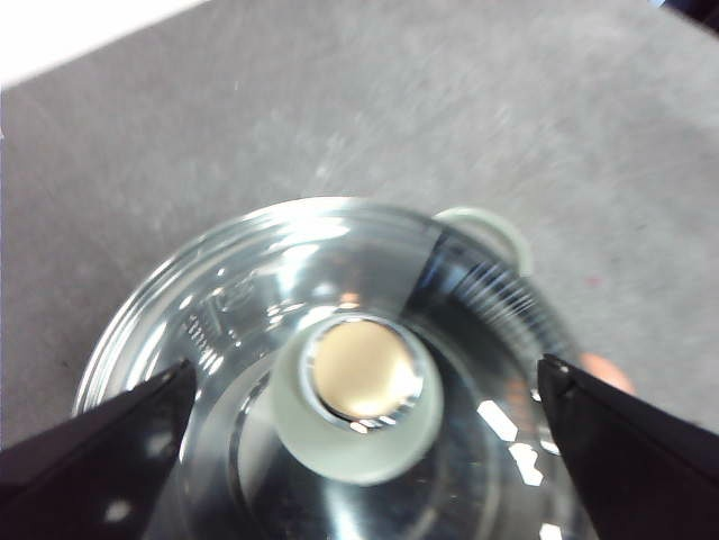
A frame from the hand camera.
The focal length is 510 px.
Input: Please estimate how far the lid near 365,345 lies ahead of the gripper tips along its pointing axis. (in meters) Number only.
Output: 0.063
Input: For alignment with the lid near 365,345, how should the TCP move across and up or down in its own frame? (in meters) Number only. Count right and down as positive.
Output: (-0.001, 0.027)
